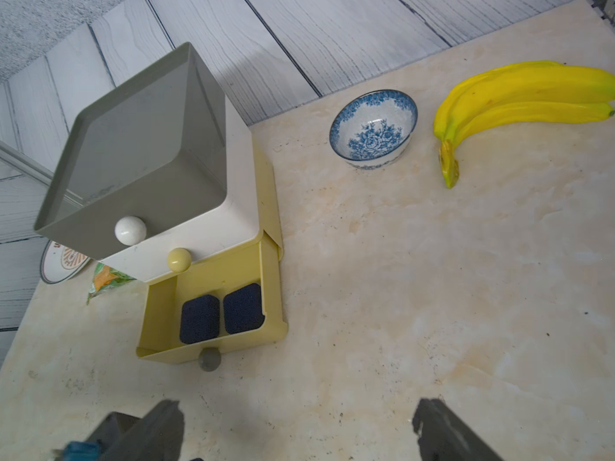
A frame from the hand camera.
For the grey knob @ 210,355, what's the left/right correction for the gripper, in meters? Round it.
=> Left: 0.11 m.
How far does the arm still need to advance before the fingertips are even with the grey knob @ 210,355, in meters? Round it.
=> Around 0.20 m.
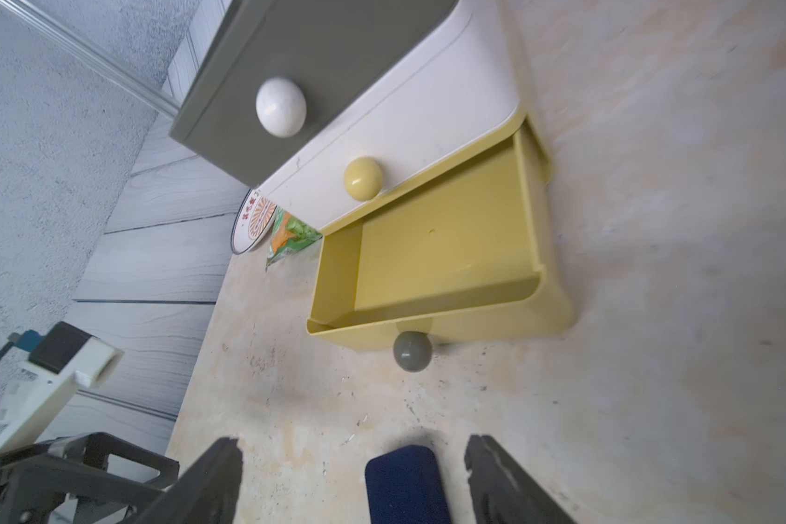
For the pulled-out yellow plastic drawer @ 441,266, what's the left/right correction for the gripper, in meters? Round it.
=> Right: 0.07 m.
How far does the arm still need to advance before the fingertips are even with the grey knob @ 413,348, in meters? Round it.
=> Around 0.11 m.
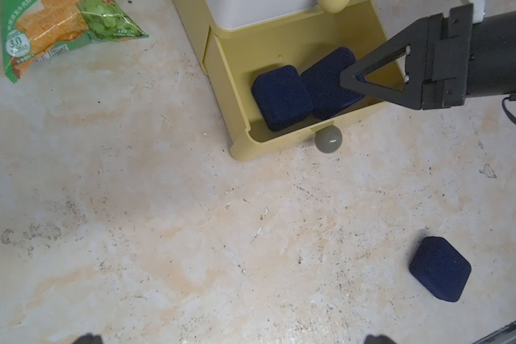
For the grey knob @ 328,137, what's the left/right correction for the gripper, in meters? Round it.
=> Right: 0.11 m.
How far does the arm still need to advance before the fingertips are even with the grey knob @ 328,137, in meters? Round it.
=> Around 0.22 m.
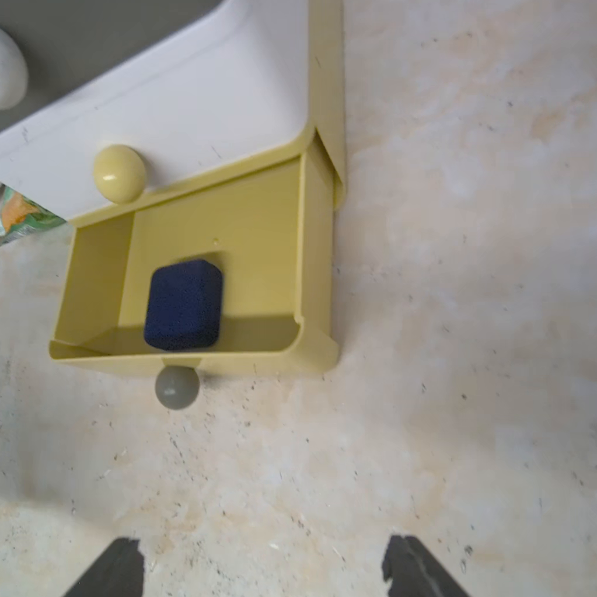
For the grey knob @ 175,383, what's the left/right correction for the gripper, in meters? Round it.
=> Left: 0.06 m.
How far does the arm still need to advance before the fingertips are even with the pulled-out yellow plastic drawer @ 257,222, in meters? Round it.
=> Around 0.23 m.
